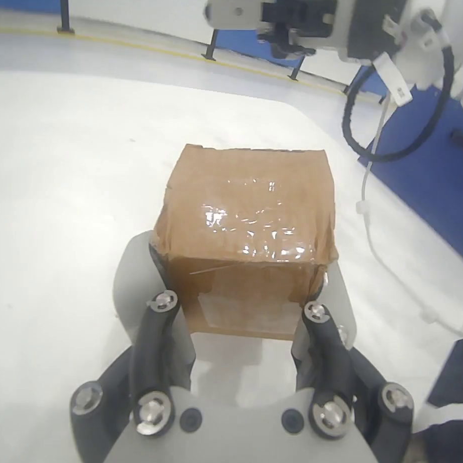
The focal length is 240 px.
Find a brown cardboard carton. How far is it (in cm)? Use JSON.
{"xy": [243, 235], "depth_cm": 9.6}
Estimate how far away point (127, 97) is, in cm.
36.1
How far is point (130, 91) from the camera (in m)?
0.377
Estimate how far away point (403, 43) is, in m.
0.161
